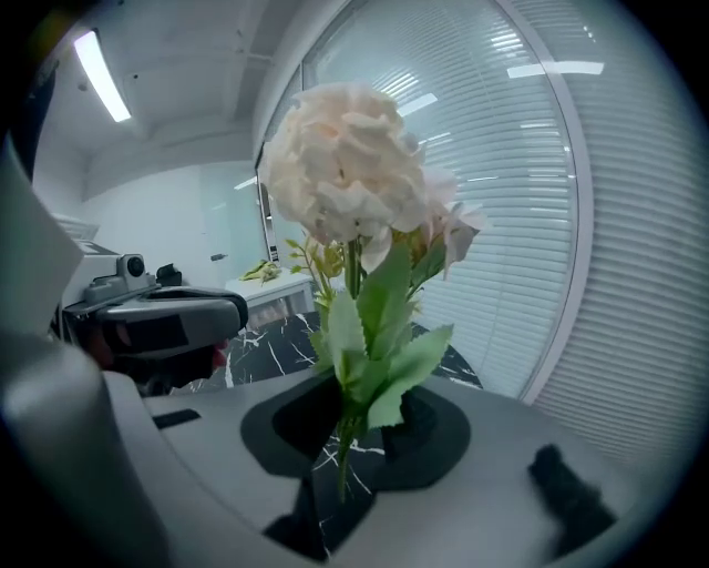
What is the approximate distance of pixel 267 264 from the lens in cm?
147.0

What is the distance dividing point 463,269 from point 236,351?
765 mm

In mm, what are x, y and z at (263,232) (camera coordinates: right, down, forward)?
(-1567, -839, 2526)

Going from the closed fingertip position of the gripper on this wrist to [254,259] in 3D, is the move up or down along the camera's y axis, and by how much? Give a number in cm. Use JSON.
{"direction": "up", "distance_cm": 43.8}

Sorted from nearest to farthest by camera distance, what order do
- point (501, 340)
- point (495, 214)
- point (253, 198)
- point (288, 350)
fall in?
point (495, 214), point (501, 340), point (288, 350), point (253, 198)

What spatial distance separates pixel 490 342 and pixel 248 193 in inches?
129.15

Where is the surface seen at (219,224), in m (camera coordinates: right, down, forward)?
(-2.088, -0.884, 2.060)

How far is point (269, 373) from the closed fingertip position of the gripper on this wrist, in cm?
41.5

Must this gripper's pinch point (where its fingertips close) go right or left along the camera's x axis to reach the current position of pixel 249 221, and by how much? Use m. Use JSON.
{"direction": "left", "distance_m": 1.723}

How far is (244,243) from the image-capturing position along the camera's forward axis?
234.5 centimetres

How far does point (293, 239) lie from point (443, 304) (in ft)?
4.176

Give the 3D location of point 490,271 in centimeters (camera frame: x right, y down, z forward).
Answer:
(34.3, -2.9, 36.4)

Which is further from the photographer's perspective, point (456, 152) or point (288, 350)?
point (288, 350)

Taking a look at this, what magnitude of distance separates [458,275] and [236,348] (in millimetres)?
760

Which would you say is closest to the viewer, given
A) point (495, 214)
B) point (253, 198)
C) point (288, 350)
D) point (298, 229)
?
point (495, 214)

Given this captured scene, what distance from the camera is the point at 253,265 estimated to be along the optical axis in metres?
2.473

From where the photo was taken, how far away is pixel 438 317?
1.721 ft

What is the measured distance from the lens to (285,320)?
0.692 meters

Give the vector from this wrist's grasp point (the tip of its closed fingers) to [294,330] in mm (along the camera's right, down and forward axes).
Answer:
(-233, 129, 500)

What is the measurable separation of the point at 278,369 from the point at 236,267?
8.470 ft

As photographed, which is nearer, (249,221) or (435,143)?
(435,143)

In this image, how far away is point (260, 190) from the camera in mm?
2370

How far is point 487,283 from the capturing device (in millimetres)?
376

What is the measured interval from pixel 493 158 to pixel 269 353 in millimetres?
817

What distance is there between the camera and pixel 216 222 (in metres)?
2.023

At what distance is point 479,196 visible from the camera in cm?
33.4
